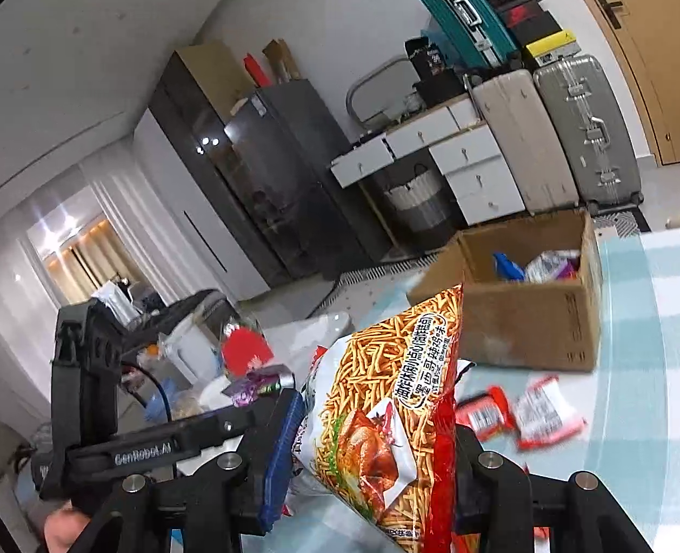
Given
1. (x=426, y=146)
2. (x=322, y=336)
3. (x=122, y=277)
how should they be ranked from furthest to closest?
(x=122, y=277) > (x=426, y=146) > (x=322, y=336)

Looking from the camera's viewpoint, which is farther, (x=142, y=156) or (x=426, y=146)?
(x=142, y=156)

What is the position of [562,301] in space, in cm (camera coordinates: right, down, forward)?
(19.8, 1.7, 24.7)

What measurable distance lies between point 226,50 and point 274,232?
1924 mm

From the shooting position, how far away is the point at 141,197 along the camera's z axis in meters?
3.403

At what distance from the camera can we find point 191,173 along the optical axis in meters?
3.107

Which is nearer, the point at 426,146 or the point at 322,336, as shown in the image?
the point at 322,336

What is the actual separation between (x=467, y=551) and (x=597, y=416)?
0.169 metres

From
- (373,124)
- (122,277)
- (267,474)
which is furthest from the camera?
(122,277)

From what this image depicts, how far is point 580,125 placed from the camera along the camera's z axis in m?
1.180

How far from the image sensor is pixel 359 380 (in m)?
0.096

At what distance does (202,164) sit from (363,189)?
68.22 inches

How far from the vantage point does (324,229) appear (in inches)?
100.34

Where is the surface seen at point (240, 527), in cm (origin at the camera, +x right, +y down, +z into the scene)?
(-2.5, 5.8, 5.9)

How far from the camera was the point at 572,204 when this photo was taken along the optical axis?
143.2 cm

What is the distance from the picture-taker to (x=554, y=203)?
1.497m

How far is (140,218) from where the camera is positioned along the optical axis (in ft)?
11.113

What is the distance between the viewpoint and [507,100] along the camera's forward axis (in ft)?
4.419

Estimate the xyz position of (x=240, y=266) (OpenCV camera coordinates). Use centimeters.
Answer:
(-109.5, -12.5, 353.8)

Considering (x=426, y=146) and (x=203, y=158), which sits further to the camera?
(x=203, y=158)

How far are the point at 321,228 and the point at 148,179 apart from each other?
2.571 m

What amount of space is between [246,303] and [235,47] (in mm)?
2850

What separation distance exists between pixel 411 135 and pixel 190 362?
5.309 feet
